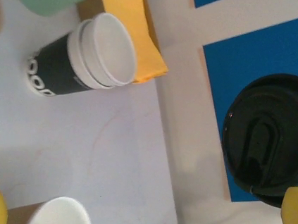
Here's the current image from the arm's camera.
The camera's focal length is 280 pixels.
Which lies at the greater depth: the held lid at pixel column 283, row 139 or the takeout coffee at pixel column 85, row 58?
takeout coffee

Tell me the distance between the point at column 123, row 197 and the takeout coffee at pixel column 85, row 58. Use cm. Just the number.
30.5

What's the camera depth reading for the yellow napkins at pixel column 131, row 22, in cm? Just the number.
58.8

Measure the straight-line distance from the yellow napkins at pixel column 131, row 22 to the held lid at pixel column 283, row 139. Use cm. Just the number.
48.4

How far does the point at column 123, row 197 lie from the point of view of this shot, in cm? Just the number.
51.4

